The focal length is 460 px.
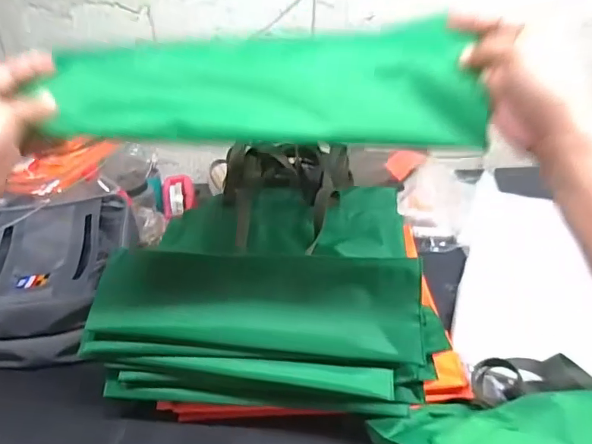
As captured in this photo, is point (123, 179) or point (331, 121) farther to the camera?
point (123, 179)

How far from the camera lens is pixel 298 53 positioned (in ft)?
1.18

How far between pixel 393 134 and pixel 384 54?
0.06 m

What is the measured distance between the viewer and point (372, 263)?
0.51 metres

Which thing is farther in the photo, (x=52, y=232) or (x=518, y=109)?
(x=52, y=232)

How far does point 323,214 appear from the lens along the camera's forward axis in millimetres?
725

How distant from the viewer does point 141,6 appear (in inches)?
41.91

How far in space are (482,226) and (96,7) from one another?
1.01 metres

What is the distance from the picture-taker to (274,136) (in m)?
0.35

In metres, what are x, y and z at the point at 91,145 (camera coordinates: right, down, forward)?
(-0.422, -0.158, 0.907)

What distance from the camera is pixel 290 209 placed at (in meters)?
0.84

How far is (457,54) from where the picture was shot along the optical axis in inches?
13.78

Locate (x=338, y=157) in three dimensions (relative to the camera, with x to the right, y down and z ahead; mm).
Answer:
(78, -124, 872)

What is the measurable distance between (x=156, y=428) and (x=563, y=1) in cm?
117.5

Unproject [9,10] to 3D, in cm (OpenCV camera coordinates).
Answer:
(-69.9, -51.7, 105.6)

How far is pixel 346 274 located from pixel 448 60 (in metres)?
0.25

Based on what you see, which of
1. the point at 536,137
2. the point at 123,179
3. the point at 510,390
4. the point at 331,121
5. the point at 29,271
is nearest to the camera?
the point at 536,137

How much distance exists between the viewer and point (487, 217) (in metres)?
0.98

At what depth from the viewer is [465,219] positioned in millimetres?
987

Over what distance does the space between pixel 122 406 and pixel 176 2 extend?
0.89 metres

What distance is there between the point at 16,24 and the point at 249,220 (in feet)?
2.73

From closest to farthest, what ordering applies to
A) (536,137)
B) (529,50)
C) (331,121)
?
(536,137)
(331,121)
(529,50)

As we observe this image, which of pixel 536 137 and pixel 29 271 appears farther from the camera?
pixel 29 271
